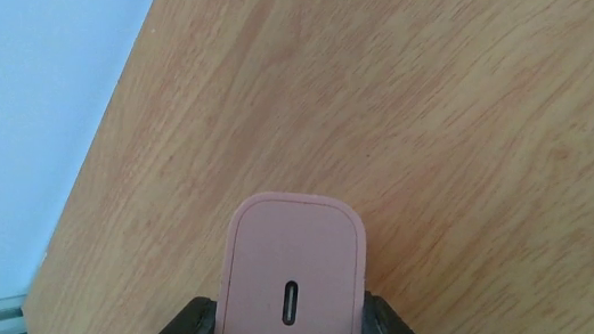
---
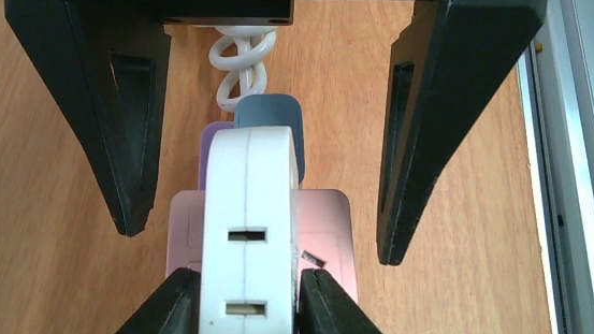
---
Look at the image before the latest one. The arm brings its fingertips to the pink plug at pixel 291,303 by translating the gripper 0.1 cm to the right, 1.1 cm up and 0.7 cm back.
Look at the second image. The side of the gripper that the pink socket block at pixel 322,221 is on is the right.
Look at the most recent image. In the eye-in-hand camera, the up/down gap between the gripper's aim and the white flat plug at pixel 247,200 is 2.7 cm up.
